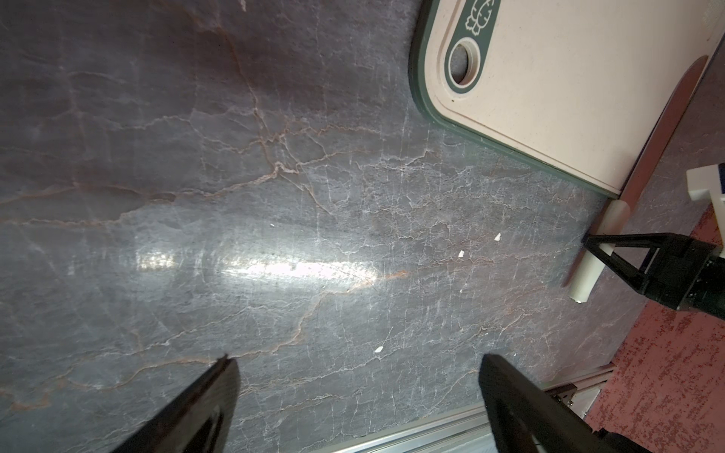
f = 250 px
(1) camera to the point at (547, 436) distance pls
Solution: 6.3 centimeters
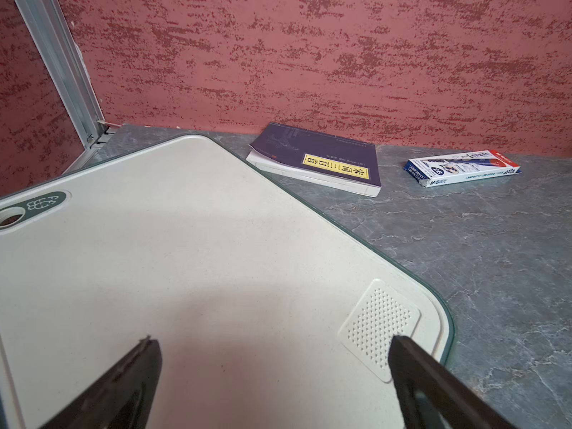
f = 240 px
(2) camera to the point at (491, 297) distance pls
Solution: 24.2 centimeters
